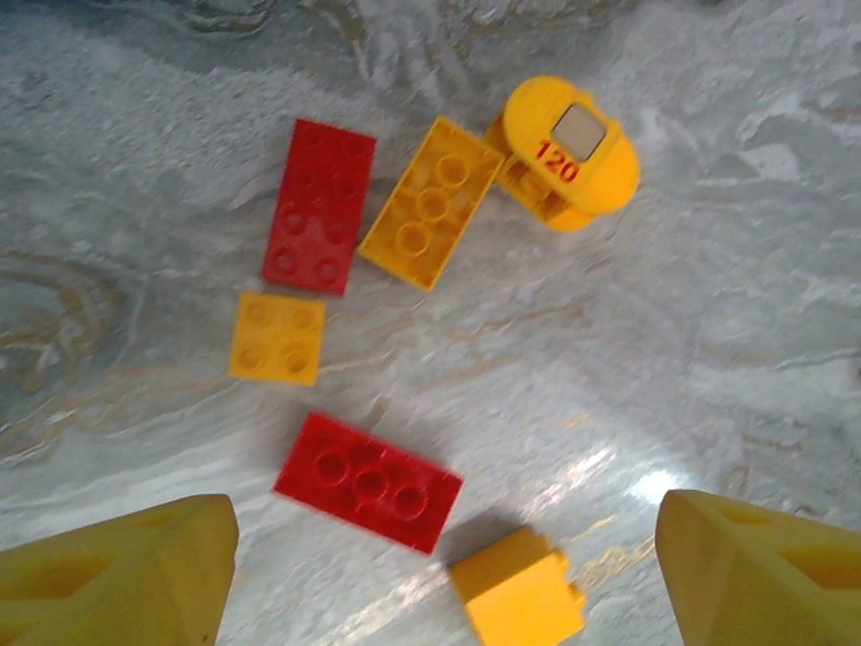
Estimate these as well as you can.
> Which side of the long red brick located at (319, 205) do I put my fingers on to slide it farther from the gripper, left or right, in the camera view?
right
> Which one, the yellow cube located at (518, 599) or the long red brick located at (319, 205), is not the leftmost of the two?
the yellow cube
> In top-left-origin pixel coordinates, would checking whether the y of the yellow cube located at (518, 599) exceeds the y of the long red brick located at (319, 205) return true?
yes
